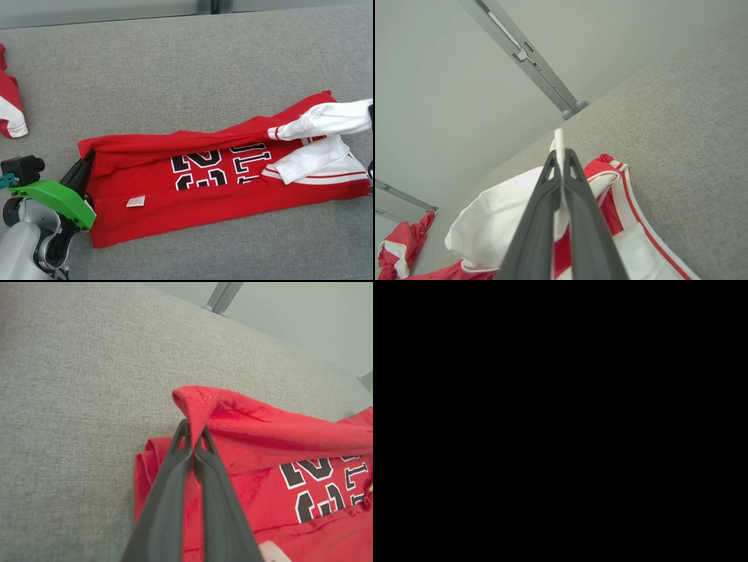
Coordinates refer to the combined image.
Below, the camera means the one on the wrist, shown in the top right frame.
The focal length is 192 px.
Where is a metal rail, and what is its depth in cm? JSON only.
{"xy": [540, 74], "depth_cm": 61.6}
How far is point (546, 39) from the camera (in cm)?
54.9
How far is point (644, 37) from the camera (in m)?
0.543
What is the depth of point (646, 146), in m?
0.218
